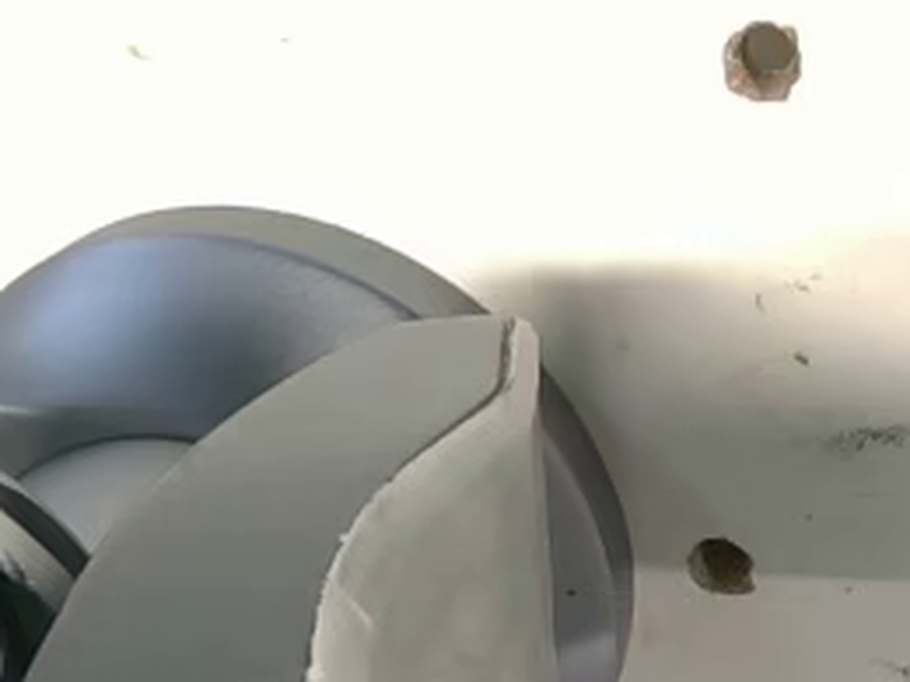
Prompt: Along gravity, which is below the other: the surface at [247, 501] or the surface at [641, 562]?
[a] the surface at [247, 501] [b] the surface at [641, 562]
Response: b

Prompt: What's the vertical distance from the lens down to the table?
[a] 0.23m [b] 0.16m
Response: b

